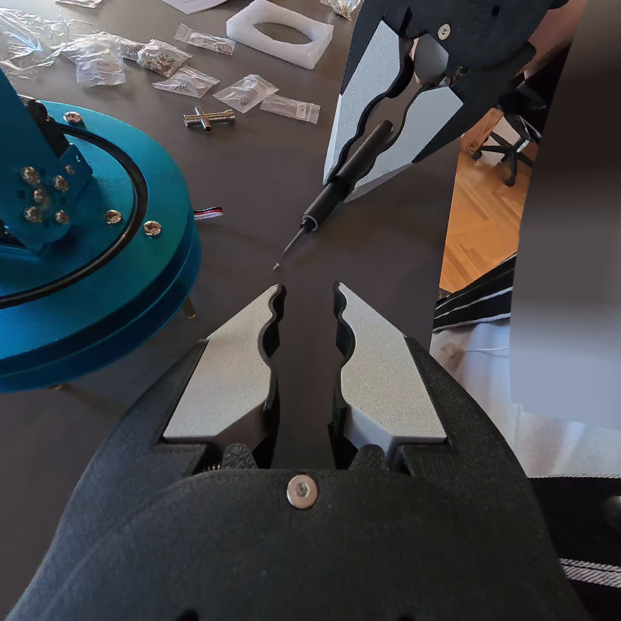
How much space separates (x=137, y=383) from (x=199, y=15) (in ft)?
1.55

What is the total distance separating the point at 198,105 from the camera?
0.847 ft

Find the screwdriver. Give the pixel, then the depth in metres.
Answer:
[322,205], 0.209 metres

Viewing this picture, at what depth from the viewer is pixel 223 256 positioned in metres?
0.19

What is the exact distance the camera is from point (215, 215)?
18.9 cm

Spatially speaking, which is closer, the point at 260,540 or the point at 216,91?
the point at 260,540

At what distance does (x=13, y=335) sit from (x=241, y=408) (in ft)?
0.22

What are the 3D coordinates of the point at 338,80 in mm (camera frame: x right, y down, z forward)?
(37, -300, 339)

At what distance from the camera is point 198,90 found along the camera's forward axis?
0.878 feet

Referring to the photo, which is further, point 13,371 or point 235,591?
point 13,371

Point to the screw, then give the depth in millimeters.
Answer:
[276,267], 191 millimeters

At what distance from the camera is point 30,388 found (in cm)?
9.0

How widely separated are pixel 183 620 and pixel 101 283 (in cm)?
8.7

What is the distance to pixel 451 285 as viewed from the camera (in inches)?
64.55

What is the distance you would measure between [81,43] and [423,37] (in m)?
0.32

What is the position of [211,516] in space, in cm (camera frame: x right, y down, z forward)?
(-1.8, 3.7, 4.7)

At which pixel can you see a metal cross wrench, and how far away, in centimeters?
(207, 118), 24.1 centimeters

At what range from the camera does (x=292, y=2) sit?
426 mm

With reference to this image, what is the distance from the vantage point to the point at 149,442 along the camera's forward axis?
6.3cm

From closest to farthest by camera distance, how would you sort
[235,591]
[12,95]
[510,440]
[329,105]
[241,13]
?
1. [235,591]
2. [12,95]
3. [510,440]
4. [329,105]
5. [241,13]
